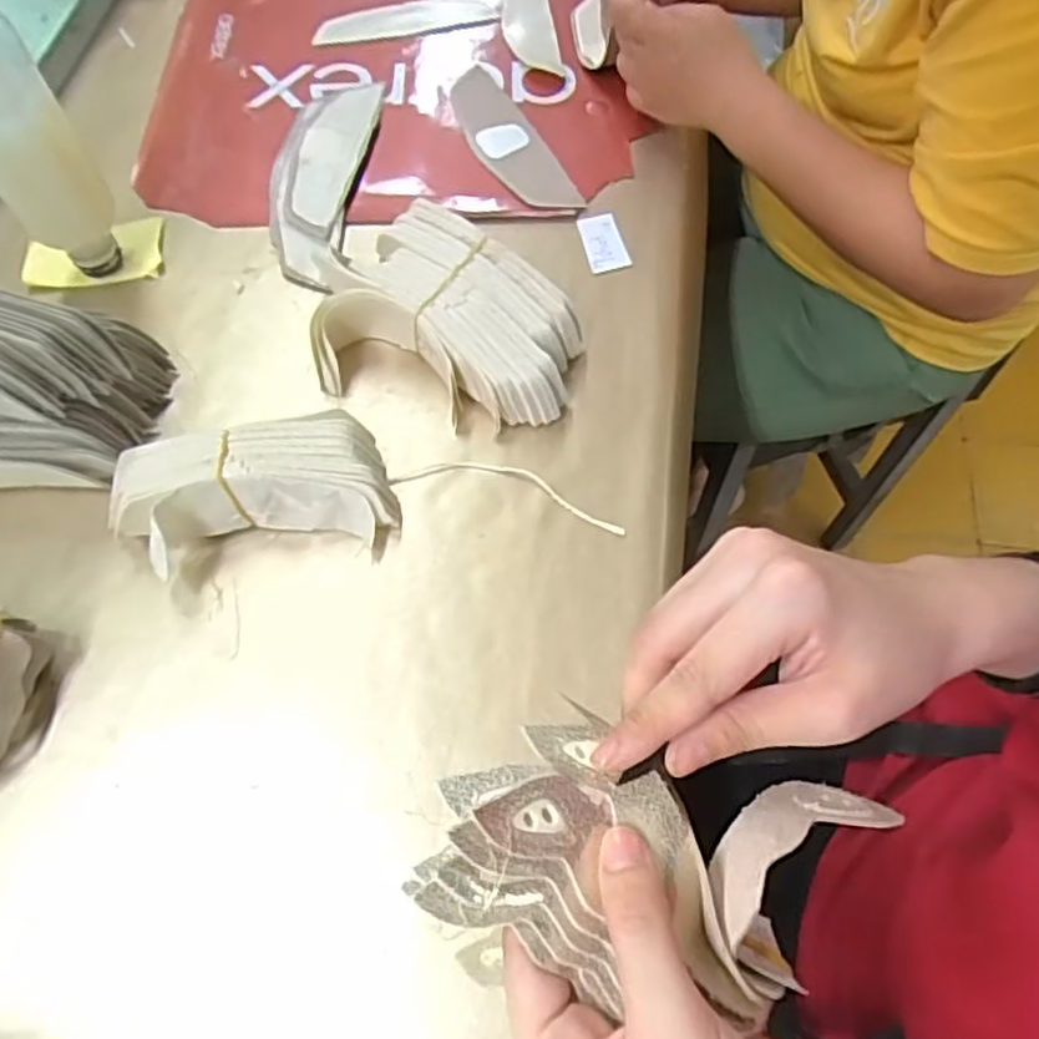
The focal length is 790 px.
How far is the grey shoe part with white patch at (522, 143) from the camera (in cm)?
63.2
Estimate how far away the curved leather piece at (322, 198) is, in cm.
59.1
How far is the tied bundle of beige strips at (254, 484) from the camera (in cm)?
46.6
